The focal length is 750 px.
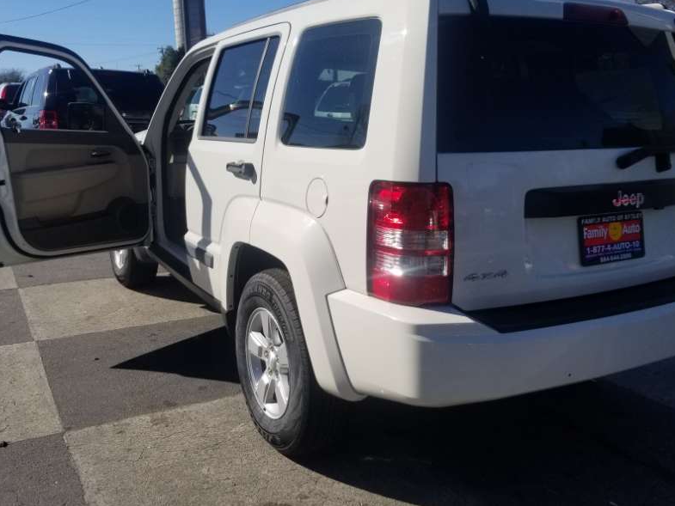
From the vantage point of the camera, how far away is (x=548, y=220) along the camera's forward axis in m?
2.92

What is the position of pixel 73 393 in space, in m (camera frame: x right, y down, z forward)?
(-1.49, 0.79, 4.33)

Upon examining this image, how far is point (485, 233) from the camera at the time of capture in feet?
9.13

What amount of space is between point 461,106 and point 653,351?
1.30 m

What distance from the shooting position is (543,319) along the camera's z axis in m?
2.84

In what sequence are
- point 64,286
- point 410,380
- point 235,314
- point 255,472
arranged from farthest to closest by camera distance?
point 64,286, point 235,314, point 255,472, point 410,380

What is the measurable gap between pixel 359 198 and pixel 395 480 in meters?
1.32

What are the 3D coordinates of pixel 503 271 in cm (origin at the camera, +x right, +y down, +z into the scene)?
(63, 7, 284)

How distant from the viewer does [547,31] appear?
3004mm

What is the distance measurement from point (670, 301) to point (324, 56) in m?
1.83

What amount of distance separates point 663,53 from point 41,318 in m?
4.66

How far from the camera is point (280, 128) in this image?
3483 mm

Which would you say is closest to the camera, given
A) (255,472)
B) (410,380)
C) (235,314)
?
(410,380)

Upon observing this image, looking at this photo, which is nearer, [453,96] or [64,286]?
[453,96]

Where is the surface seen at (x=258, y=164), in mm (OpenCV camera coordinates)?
(-378, -425, 3609)

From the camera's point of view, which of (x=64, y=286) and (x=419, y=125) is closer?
(x=419, y=125)

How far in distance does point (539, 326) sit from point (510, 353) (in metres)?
0.18

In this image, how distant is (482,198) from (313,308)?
32.0 inches

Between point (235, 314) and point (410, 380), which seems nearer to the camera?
point (410, 380)

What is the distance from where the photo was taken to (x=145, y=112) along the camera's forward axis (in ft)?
35.8

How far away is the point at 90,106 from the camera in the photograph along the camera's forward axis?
17.7 feet

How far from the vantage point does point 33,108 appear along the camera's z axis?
10.6 m

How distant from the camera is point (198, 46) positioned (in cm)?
482
